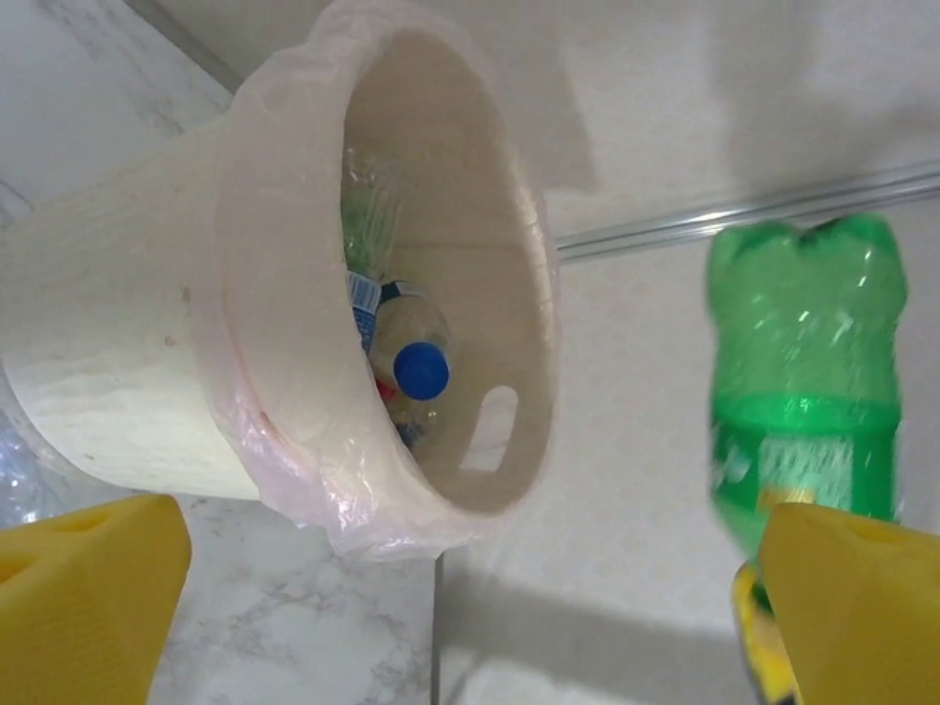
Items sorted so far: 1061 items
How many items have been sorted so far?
1061 items

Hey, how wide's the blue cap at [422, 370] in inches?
around 1.2 inches

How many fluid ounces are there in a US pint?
There are 16 US fluid ounces in a US pint.

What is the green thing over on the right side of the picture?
It is a green plastic bottle.

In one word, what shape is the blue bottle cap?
Round

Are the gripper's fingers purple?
No, they're yellow.

